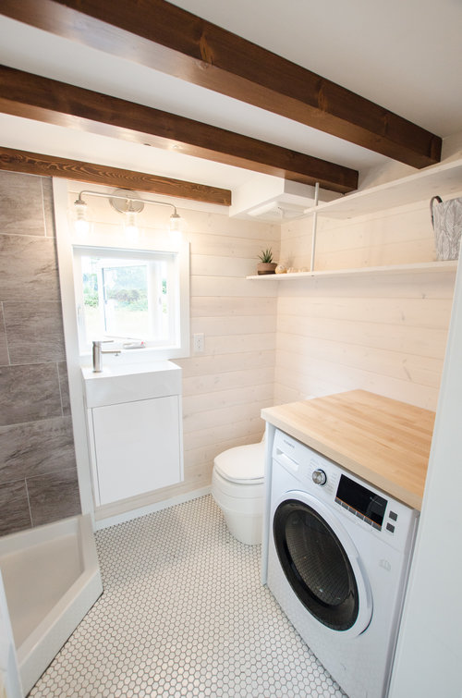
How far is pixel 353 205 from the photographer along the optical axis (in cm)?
143

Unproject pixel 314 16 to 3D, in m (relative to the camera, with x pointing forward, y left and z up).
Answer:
(0.74, -0.21, 0.83)

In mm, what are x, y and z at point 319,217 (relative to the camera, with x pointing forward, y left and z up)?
(1917, -570, 848)

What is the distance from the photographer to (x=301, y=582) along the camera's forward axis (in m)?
1.29

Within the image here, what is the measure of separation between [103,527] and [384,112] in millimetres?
2683

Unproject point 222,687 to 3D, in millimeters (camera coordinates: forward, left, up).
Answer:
(1184, 35, -1349)

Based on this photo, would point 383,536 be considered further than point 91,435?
No

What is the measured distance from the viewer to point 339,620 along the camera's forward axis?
1.07 metres

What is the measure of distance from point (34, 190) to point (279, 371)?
6.39 ft

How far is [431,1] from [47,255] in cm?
176

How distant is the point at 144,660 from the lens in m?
1.27

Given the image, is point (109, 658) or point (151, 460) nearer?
point (109, 658)

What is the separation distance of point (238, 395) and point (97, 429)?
1.08 meters

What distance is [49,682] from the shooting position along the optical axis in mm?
1192

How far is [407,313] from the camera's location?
4.87 ft

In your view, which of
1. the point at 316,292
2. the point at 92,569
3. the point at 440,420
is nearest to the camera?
the point at 440,420

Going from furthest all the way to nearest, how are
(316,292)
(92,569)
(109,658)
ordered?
(316,292), (92,569), (109,658)

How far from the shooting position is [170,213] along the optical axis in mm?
1894

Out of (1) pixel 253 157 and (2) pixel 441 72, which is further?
(1) pixel 253 157

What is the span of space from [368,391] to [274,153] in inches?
52.5

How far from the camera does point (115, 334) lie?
1.94m

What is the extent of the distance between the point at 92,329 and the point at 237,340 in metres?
0.99

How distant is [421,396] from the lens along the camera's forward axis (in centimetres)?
146
